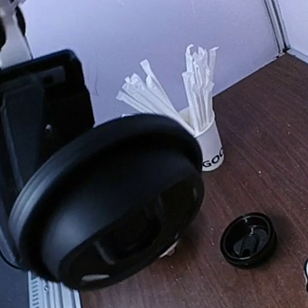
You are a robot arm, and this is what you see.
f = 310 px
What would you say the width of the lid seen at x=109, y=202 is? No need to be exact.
About 0.08 metres
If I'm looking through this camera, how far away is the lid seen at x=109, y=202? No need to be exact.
About 0.09 metres
